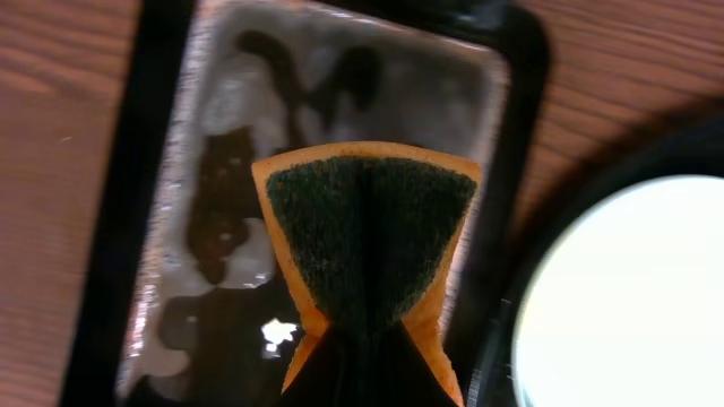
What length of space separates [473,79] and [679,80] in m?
0.122

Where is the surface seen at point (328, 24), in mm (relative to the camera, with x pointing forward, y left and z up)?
(197, 20, 97)

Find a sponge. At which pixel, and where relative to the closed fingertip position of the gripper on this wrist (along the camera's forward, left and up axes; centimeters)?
[368,227], offset (-0.8, -0.2, 2.8)

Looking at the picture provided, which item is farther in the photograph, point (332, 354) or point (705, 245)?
point (705, 245)

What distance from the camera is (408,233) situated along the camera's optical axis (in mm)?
88

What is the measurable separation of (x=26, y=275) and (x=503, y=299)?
265 mm

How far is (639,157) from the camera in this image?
19.3 cm

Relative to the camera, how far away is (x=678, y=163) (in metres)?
0.199

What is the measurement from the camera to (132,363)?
204 mm

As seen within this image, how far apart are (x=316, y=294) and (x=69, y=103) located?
206mm

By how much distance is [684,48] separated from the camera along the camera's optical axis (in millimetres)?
208

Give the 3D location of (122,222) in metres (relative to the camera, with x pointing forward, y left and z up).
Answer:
(0.181, 0.120, -0.009)

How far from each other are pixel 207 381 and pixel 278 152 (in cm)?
13.7

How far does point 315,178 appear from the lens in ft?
0.298

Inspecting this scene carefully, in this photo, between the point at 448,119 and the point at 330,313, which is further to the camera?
the point at 448,119

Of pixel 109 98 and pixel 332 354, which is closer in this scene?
pixel 332 354

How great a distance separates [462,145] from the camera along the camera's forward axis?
20.3 centimetres

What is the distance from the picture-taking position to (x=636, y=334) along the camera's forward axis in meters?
0.211
